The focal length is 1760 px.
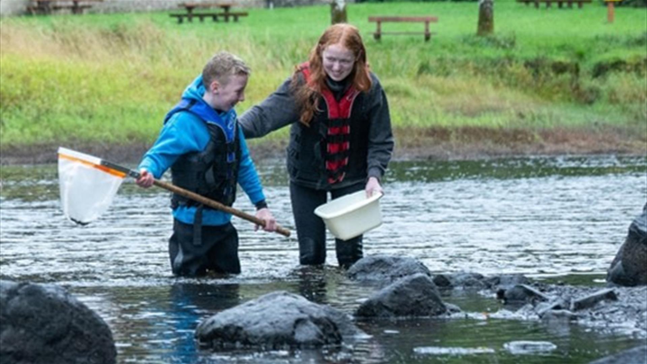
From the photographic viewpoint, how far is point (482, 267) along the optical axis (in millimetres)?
13281

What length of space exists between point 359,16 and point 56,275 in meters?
38.1

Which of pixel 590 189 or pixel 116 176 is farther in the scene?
pixel 590 189

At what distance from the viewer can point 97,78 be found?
3150cm

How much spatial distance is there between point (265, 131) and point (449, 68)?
23658mm

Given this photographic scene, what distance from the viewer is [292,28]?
145ft

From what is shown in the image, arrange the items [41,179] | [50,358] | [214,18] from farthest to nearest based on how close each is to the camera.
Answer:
[214,18] > [41,179] > [50,358]

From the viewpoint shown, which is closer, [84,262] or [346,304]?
[346,304]

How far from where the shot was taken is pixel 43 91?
30.5 meters

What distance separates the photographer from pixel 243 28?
144 feet

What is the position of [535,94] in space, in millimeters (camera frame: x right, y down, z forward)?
(4147, -1710, 34344)

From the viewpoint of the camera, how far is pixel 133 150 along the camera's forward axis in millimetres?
27688

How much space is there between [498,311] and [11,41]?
24676 millimetres

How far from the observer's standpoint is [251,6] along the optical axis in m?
56.7

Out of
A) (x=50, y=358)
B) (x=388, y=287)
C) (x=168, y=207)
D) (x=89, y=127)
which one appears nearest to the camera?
(x=50, y=358)

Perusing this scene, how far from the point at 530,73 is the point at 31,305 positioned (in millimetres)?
27507

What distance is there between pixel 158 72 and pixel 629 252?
22.1 meters

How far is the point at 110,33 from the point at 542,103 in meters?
9.60

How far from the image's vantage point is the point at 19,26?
37812 millimetres

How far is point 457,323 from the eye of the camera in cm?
1018

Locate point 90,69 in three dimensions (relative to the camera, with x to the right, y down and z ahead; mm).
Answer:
(-4280, -2061, 32219)

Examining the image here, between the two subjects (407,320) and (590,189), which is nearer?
(407,320)

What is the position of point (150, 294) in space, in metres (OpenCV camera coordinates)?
(-1.15, 0.75, 11.70)
